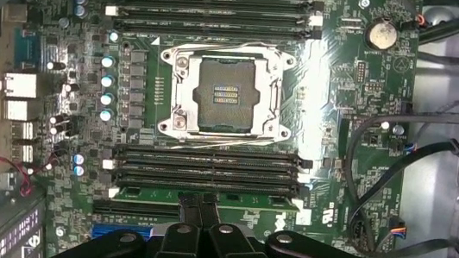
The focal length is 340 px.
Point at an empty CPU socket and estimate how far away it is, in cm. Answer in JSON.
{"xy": [223, 96], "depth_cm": 26.4}
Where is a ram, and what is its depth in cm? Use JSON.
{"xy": [167, 195], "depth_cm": 27.2}
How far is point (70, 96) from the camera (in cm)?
27.2
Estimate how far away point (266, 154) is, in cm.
26.7
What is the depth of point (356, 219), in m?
0.268
